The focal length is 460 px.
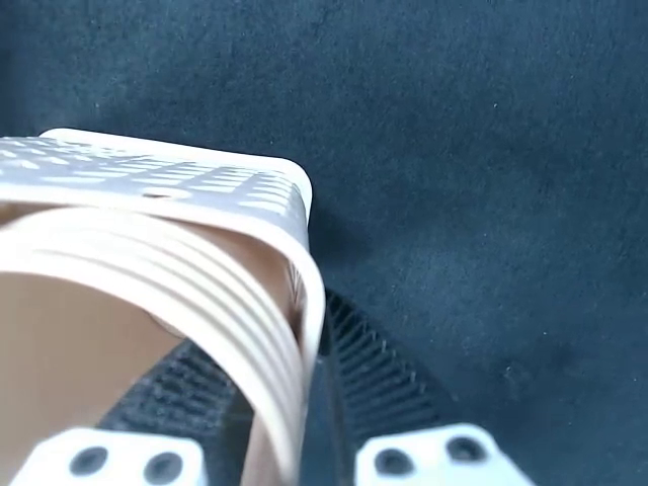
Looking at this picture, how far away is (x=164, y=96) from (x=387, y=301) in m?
0.170

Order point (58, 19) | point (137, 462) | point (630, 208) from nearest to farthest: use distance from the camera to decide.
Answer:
point (137, 462) → point (58, 19) → point (630, 208)

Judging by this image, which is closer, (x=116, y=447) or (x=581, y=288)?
(x=116, y=447)

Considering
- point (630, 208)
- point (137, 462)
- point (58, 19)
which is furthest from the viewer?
point (630, 208)

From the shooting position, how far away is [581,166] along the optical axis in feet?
0.872

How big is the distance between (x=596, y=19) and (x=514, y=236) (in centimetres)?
12.6

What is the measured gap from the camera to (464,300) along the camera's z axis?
0.916 ft

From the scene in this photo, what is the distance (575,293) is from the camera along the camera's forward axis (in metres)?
0.282

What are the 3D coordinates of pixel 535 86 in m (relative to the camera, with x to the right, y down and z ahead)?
(0.120, -0.083, 0.255)

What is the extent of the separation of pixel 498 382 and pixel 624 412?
0.301 ft

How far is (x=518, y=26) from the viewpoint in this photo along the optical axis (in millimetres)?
249

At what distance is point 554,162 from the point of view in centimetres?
26.4

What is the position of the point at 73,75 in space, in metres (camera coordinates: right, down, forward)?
(-0.125, -0.082, 0.236)

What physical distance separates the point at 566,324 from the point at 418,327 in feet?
0.304

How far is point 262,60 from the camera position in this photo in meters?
0.242

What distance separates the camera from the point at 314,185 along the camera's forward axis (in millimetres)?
258

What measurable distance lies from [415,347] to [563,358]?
9.5 cm

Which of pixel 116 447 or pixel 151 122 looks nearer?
pixel 116 447

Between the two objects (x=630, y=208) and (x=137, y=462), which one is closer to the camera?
(x=137, y=462)

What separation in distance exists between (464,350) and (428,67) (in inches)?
6.68

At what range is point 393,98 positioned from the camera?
25.1 cm

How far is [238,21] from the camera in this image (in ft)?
0.778

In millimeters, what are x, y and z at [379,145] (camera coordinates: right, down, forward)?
(34, -50, 255)
